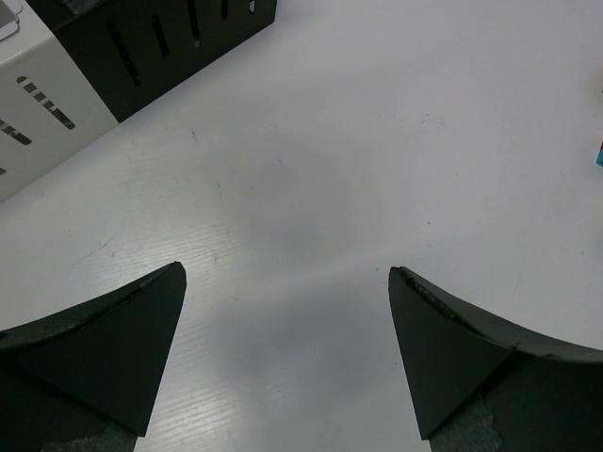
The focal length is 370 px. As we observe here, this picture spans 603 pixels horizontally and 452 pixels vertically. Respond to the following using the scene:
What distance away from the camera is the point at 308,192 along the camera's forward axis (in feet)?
1.19

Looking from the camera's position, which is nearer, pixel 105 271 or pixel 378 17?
pixel 105 271

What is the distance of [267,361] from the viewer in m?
0.33

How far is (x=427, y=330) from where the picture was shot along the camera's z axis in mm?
107

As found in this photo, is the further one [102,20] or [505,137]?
[505,137]

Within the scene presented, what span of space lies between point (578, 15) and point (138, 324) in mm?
596

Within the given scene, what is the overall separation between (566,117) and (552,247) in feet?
0.52

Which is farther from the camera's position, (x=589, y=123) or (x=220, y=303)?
(x=589, y=123)

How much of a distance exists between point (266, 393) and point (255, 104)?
27.4cm

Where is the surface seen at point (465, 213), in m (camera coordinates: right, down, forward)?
(0.174, -0.016, 0.386)

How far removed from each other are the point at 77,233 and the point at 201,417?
0.19 m

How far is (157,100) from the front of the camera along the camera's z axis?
1.150ft

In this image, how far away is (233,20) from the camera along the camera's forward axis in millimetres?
329

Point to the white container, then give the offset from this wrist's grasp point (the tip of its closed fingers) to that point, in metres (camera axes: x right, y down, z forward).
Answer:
(41, 104), offset (-0.174, -0.104, 0.105)

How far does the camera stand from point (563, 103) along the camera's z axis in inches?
16.87

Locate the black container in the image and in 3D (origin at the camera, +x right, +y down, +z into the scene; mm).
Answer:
(160, 37), at (-108, -149, 284)

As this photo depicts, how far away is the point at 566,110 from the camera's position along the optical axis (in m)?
0.43

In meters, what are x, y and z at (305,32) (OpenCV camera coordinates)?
(0.006, -0.207, 0.387)

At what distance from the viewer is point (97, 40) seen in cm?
24.2
